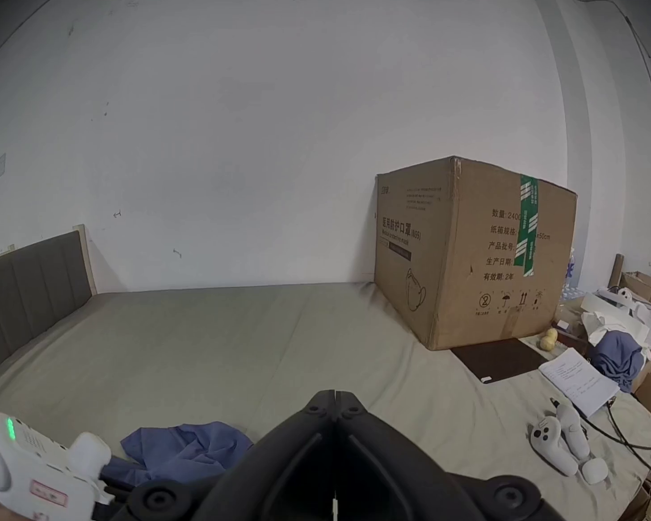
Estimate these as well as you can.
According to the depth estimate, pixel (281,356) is 58.8cm from the camera.
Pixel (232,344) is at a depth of 63.4cm.
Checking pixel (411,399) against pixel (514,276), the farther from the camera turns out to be pixel (514,276).
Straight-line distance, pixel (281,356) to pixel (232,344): 15.3cm.
